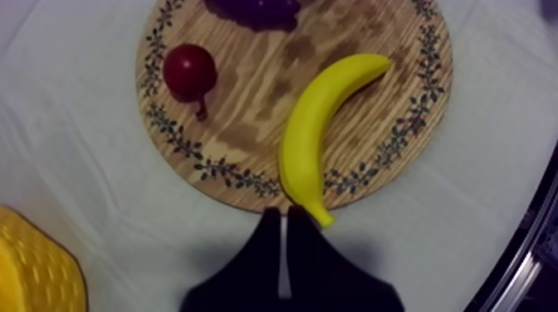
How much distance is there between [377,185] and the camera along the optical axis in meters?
0.270

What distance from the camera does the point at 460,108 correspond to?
27.8 centimetres

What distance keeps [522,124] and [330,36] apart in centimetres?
22.7

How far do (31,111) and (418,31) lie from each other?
50.5 centimetres

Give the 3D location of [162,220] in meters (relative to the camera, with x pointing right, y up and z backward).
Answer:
(-0.118, -0.063, -0.307)

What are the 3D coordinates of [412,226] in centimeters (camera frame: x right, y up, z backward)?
(12.2, -6.2, -27.1)

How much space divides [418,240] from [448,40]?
0.201 meters

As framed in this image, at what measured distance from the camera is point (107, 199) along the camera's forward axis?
0.320 metres

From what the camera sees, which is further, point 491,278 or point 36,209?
point 36,209

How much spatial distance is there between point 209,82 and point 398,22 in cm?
20.4

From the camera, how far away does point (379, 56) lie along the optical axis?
277 mm

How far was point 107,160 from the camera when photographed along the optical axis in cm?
32.6

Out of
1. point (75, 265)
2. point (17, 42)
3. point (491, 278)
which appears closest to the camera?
point (491, 278)

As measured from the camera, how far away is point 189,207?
0.305m

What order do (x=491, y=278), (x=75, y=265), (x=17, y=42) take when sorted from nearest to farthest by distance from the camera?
(x=491, y=278) < (x=75, y=265) < (x=17, y=42)

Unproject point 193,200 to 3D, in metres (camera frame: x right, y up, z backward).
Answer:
(-0.083, -0.041, -0.305)

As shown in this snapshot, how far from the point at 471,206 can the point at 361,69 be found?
0.166m

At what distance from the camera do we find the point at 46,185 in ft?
1.102

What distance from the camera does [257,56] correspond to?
0.318 metres

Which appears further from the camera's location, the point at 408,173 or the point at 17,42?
the point at 17,42

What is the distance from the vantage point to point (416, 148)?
0.268 meters

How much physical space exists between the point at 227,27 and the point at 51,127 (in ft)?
0.867
